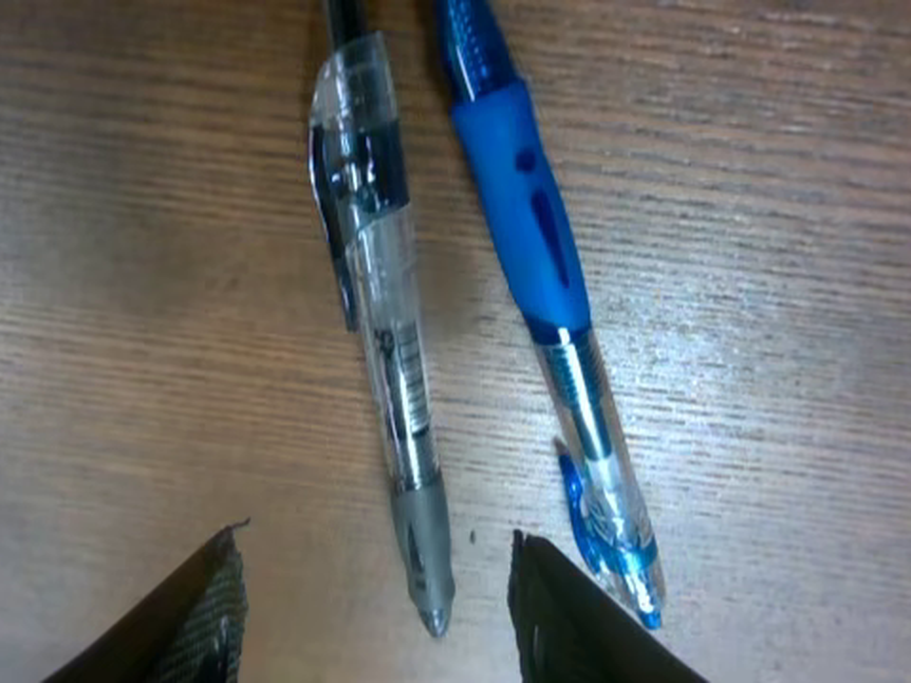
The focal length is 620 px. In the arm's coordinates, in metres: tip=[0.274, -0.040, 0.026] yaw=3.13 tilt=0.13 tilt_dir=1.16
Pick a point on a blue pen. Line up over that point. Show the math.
Blue pen: pixel (494, 114)
Going straight down, the gripper lands at: (389, 450)
Error right in the picture ≈ 0.013 m
Error up in the picture ≈ 0.062 m
Picture right, in the arm's axes = (cos(yaw), sin(yaw)) = (cos(3.13), sin(3.13)) = (-1.000, 0.012)
Picture up, in the arm's axes = (-sin(yaw), cos(yaw)) = (-0.012, -1.000)
Move = error right * picture right + error up * picture up = 0.013 * (-1.000, 0.012) + 0.062 * (-0.012, -1.000) = (-0.014, -0.062) m
Goal = tip + move = (0.274, -0.040) + (-0.014, -0.062) = (0.260, -0.102) m
Distance to move = sqrt((-0.014)^2 + (-0.062)^2) = 0.064 m
Lined up to begin with (within 0.02 m)? 0.064 >= 0.02, so no
